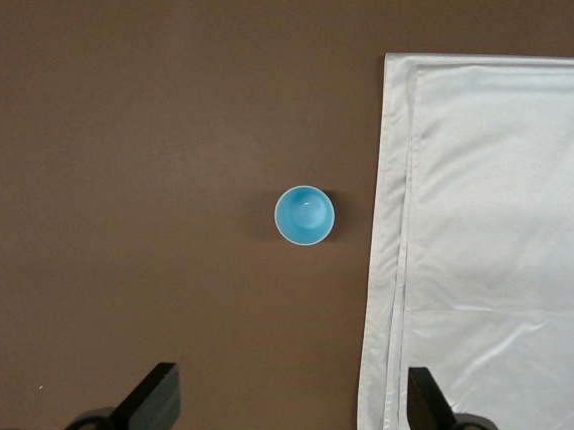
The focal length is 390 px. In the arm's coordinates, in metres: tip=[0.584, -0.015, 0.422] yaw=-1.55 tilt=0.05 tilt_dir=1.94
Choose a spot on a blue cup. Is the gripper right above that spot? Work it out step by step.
Blue cup: at (305, 214)
Spot straight below the gripper: (324, 249)
Gap right in the picture ≈ -0.028 m
Gap up in the picture ≈ 0.054 m
Picture right, in the arm's axes = (cos(yaw), sin(yaw)) = (cos(-1.55), sin(-1.55)) = (0.021, -1.000)
Picture up, in the arm's axes = (-sin(yaw), cos(yaw)) = (1.000, 0.021)
Move = gap right × picture right + gap up × picture up = -0.028 × (0.021, -1.000) + 0.054 × (1.000, 0.021) = (0.053, 0.029) m
Goal = tip + move = (0.584, -0.015) + (0.053, 0.029) = (0.637, 0.014) m
Distance to move = √(0.053² + 0.029²) = 0.060 m
Lined up (within 0.02 m)? 0.060 ≥ 0.02, so no
